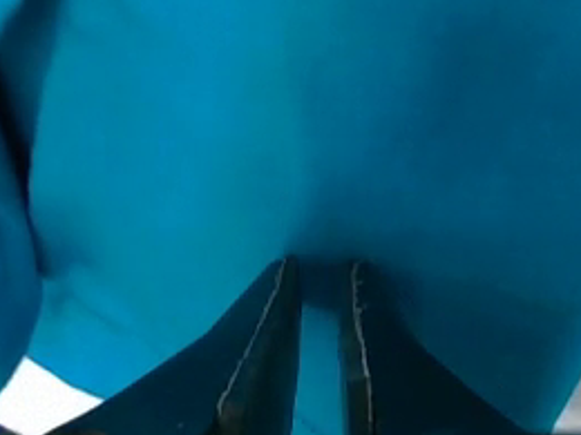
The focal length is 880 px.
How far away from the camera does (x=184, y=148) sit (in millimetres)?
149

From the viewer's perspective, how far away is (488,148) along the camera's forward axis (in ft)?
0.391

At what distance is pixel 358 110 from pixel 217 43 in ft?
0.080

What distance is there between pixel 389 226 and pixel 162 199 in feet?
0.148

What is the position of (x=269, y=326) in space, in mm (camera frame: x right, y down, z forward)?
(-3, 14, 115)

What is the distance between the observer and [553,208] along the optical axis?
0.119m

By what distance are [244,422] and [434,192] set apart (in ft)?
0.169

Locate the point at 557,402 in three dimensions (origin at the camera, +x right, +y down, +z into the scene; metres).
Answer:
(0.042, 0.029, 0.136)

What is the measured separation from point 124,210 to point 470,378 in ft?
0.229

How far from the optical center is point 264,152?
14.0cm

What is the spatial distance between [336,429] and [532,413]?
3.8 centimetres

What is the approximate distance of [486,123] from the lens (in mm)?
118

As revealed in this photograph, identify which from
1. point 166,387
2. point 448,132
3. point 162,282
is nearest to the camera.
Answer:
point 166,387

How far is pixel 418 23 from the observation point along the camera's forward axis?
4.54 inches

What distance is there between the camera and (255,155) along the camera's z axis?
0.464 feet

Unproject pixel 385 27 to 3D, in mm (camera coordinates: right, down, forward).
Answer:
(13, -26, 118)

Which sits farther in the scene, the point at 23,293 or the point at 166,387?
the point at 23,293

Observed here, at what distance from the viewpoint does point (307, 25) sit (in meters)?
0.124

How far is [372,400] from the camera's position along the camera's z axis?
8.7 cm

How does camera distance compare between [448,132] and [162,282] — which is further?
[162,282]

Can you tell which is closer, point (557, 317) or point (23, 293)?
point (557, 317)

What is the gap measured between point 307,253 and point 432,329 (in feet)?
0.079

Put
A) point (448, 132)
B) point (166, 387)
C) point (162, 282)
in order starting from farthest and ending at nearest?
point (162, 282) → point (448, 132) → point (166, 387)
